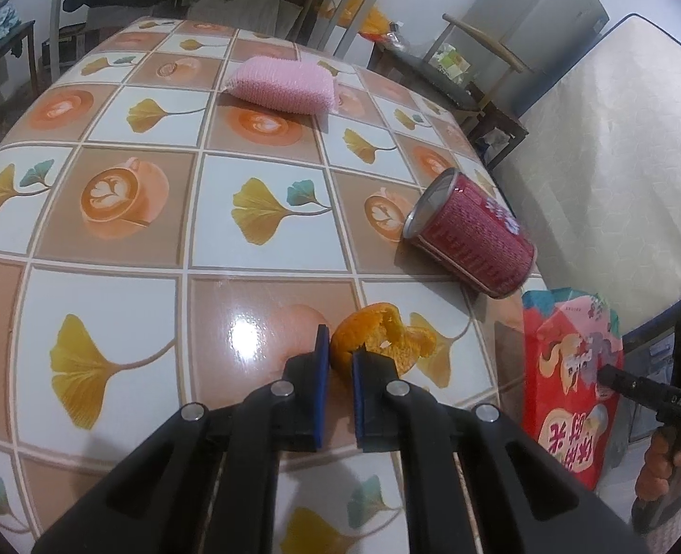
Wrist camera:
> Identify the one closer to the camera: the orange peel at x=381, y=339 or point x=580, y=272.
The orange peel at x=381, y=339
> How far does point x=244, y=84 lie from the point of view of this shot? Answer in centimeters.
19.7cm
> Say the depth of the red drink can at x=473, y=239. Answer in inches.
6.6in
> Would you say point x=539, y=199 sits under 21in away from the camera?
Nope
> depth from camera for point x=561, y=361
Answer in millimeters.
164mm
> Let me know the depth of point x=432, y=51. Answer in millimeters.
990mm
